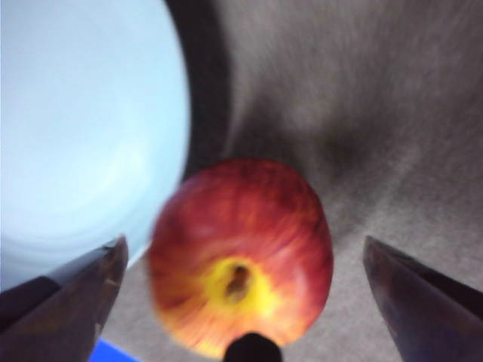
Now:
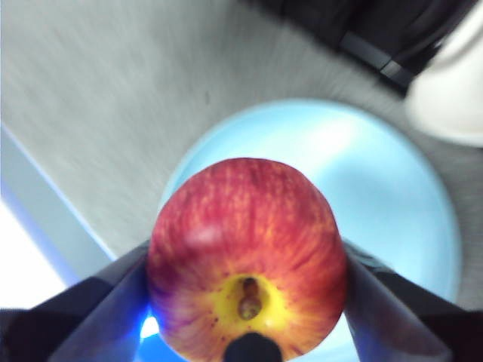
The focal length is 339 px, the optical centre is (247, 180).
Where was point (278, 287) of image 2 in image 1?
moved
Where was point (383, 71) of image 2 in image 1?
out of view
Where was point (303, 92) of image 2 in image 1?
out of view
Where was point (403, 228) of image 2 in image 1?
[145, 45]
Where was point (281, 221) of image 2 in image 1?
moved
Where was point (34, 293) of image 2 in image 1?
out of view
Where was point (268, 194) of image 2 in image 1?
moved
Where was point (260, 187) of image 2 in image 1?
moved
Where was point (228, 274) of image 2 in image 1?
moved
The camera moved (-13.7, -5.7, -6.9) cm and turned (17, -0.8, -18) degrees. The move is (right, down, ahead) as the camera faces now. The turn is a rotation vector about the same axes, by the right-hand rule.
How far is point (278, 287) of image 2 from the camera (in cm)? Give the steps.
In image 1: it moved, so can't triangulate
Depth by eye ≈ 9.7 cm
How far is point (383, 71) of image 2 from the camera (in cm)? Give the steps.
In image 1: out of view, so can't triangulate
Depth by eye ≈ 24.7 cm
